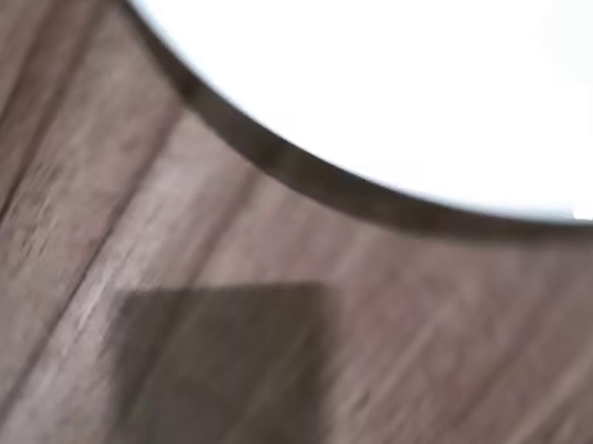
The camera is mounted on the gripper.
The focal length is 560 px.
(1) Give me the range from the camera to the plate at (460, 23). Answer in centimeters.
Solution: 11.5 centimeters.
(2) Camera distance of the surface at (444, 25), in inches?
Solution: 4.5 inches.
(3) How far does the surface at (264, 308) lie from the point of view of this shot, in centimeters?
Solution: 13.9 centimeters.
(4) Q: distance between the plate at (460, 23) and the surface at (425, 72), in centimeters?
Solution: 1.1 centimeters.
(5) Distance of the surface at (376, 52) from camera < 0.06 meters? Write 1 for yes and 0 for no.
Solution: 0
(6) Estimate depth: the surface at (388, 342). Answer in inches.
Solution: 5.3 inches.
